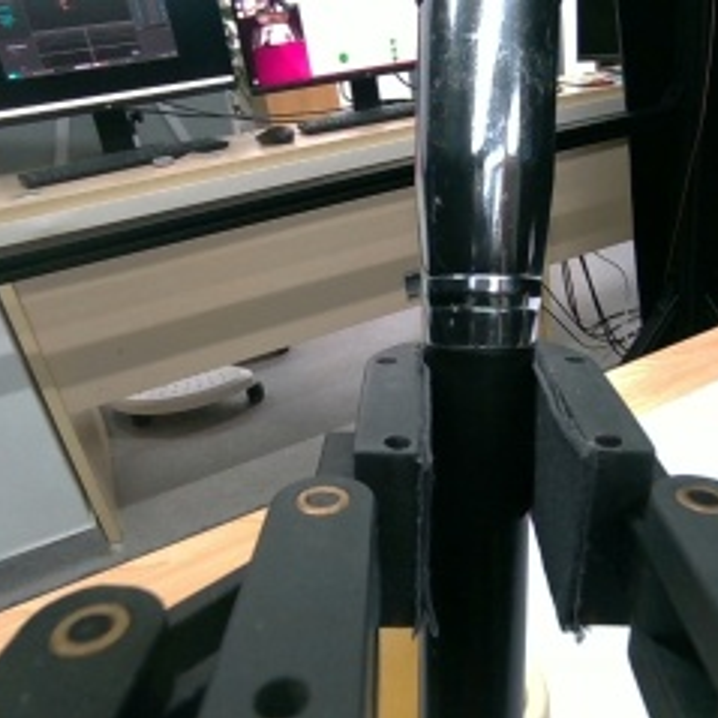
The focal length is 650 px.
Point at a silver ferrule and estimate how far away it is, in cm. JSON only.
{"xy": [491, 37], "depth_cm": 9.0}
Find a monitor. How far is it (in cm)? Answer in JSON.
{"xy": [34, 58], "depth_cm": 137.5}
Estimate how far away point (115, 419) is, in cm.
200.4
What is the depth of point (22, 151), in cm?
170.2
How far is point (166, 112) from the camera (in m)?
1.756
